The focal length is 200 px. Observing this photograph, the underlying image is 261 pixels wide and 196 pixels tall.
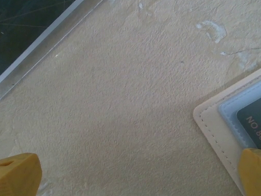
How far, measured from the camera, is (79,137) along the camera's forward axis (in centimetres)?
11.6

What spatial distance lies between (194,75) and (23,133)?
106mm

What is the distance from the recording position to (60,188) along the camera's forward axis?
11.9 cm

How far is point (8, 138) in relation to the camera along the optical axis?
4.99 inches

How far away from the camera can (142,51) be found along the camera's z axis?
10.8 centimetres

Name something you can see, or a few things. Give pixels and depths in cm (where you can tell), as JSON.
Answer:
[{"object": "beige table", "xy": [143, 92], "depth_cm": 10.8}, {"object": "clear-edged dark case", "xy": [24, 20]}]

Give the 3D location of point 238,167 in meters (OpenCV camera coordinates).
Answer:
(0.052, 0.033, 0.096)

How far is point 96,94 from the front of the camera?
0.373 ft

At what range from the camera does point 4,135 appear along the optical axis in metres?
0.127

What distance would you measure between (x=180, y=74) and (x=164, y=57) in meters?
0.013

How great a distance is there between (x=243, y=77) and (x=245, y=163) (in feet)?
0.133

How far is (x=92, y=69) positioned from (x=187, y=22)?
5.8 centimetres

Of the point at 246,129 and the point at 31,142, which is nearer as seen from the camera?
the point at 246,129

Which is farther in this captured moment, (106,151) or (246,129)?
(106,151)

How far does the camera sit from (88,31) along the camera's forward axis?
0.115 m

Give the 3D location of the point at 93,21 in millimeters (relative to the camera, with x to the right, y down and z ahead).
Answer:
(-21, -44, 114)

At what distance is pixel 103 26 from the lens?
113 mm
